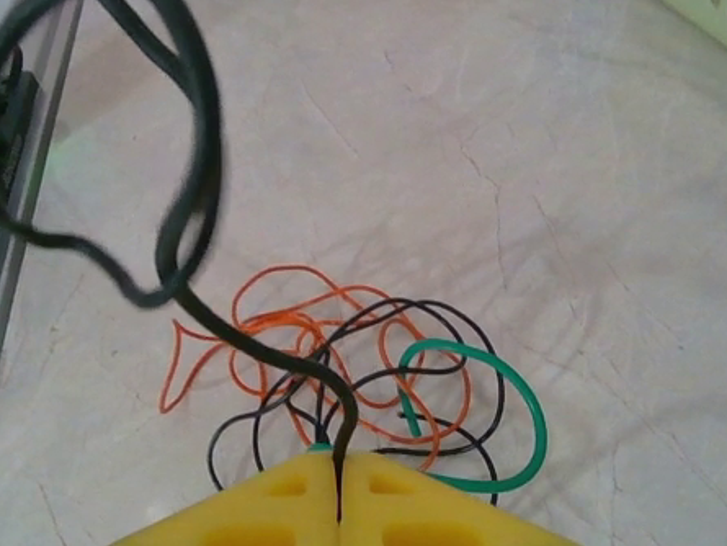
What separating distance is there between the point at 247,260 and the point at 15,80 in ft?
0.750

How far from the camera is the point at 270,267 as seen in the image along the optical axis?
0.937ft

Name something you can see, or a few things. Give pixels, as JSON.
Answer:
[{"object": "black cable", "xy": [208, 139]}]

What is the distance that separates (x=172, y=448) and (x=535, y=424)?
0.425 feet

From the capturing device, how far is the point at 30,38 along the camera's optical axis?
1.562 ft

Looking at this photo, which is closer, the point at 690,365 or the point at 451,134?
the point at 690,365

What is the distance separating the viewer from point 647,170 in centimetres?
29.0

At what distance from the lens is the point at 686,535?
194mm

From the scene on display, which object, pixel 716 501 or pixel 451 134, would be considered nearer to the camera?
pixel 716 501

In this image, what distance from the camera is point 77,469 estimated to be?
23.5 centimetres

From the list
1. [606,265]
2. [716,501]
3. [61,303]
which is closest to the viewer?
[716,501]

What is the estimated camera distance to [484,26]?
1.264ft

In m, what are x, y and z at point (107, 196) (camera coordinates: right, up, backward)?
(-0.138, 0.041, -0.335)

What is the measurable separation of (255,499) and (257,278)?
0.206 metres

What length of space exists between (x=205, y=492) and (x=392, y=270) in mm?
115

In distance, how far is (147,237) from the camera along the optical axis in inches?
12.21

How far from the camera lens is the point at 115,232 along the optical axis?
316 millimetres

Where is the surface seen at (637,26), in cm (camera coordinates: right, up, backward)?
(15.4, 13.8, -36.2)
